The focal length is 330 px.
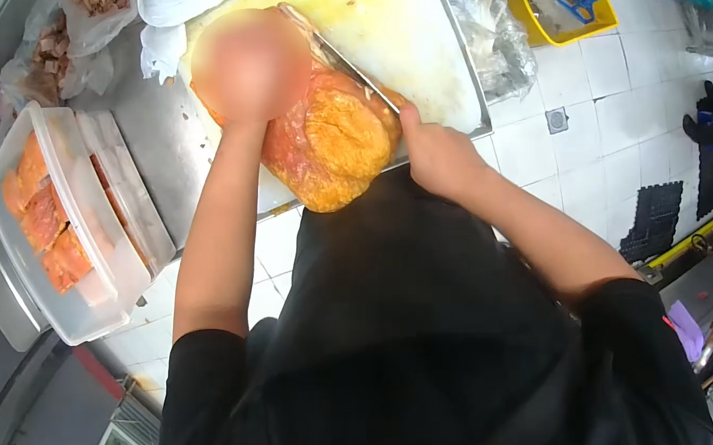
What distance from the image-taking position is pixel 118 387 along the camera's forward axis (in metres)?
1.826

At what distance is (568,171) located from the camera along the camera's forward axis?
4.324 ft

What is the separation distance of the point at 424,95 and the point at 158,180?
0.469 metres

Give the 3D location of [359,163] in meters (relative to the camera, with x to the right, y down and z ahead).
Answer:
(0.003, -0.071, 0.383)

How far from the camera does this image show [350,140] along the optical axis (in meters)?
0.374

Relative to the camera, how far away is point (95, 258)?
1.045ft

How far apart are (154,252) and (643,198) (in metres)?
2.221

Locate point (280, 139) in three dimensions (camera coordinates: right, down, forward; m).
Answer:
(-0.095, -0.103, 0.390)

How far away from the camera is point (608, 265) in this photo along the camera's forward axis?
253mm

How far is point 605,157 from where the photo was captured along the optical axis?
1261mm

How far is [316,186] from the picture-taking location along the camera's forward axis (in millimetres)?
404

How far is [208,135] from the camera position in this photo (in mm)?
456

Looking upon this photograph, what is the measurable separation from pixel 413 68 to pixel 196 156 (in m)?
0.367

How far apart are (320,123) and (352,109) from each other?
0.042 metres

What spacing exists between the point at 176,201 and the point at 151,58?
0.255m

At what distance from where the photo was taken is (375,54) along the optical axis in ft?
1.326

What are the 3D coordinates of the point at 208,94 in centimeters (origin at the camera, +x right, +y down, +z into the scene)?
(-18.7, -16.2, 35.7)
